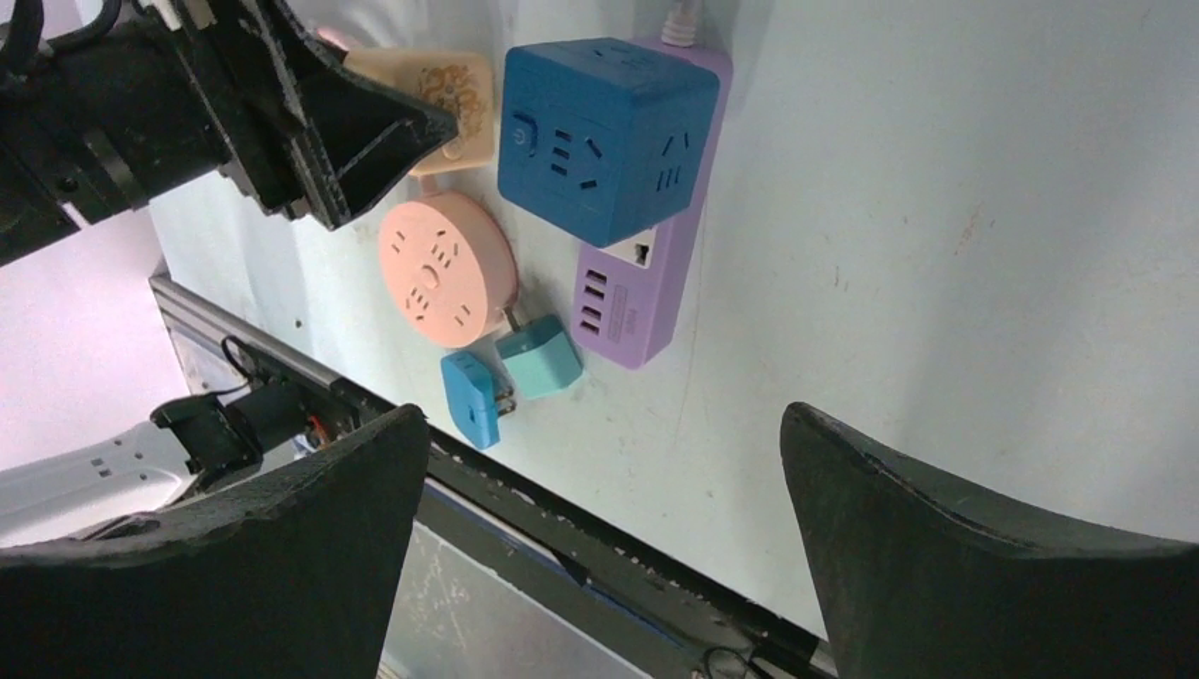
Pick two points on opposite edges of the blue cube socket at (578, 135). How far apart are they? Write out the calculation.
Physical span ≈ 8.0 cm
Opposite edges: (502, 116), (698, 166)
Span in pixels = √((698 − 502)² + (166 − 116)²) = 202 px
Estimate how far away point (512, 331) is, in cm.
41.4
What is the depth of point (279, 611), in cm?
8.3
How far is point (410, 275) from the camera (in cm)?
40.8
